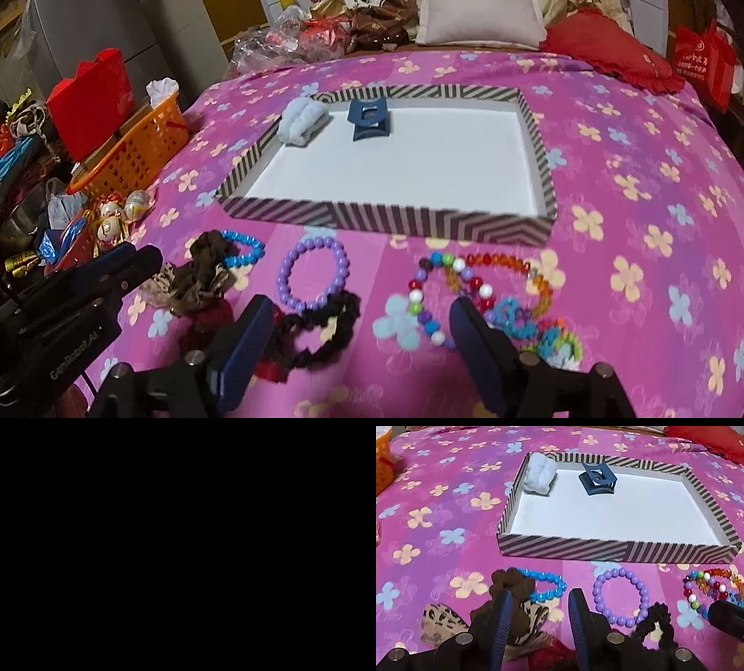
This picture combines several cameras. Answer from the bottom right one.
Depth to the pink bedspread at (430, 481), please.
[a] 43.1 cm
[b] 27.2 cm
[a] 43.1 cm
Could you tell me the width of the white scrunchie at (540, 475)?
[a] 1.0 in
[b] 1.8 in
[b] 1.8 in
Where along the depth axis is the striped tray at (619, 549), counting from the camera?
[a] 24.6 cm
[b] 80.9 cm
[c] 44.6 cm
[a] 24.6 cm
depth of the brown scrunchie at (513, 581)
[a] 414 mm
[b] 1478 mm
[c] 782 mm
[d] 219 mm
[d] 219 mm
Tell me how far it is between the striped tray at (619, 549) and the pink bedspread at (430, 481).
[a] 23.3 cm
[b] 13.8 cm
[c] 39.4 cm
[c] 39.4 cm
